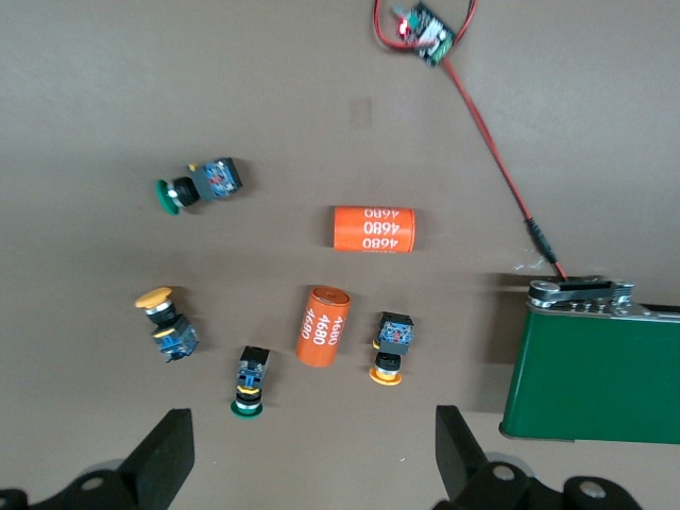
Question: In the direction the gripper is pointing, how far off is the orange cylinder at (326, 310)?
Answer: 27.1 centimeters.

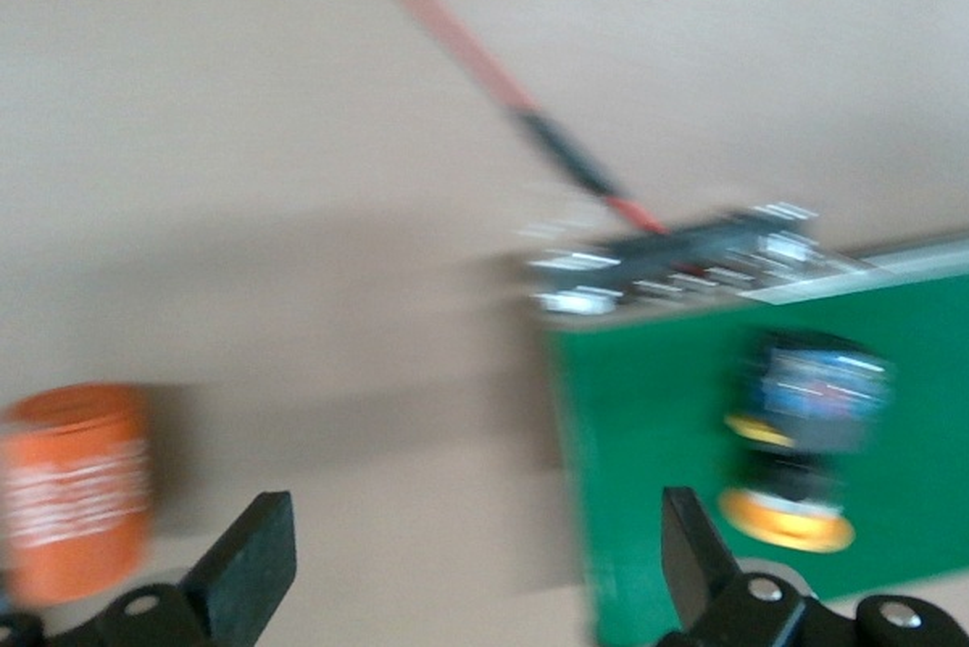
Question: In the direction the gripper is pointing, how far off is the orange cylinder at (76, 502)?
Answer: 9.0 centimeters.

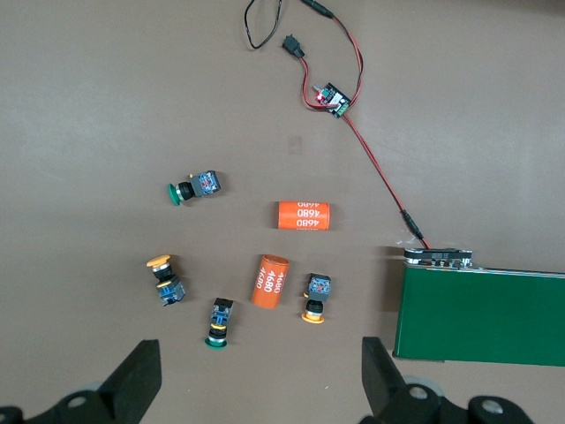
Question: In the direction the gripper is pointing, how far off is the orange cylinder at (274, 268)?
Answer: 38.4 centimeters.

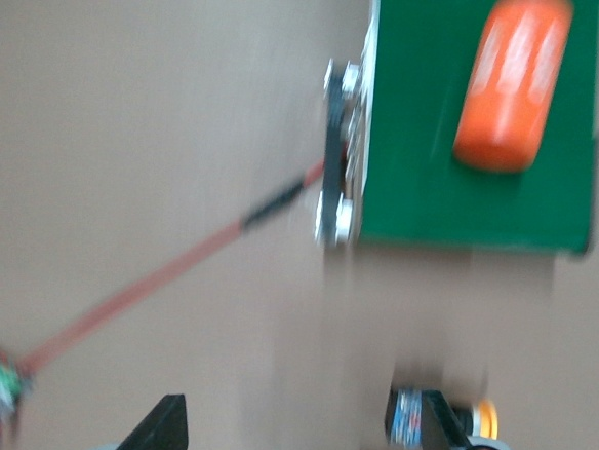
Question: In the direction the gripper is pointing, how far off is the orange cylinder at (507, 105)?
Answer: 6.9 centimeters.

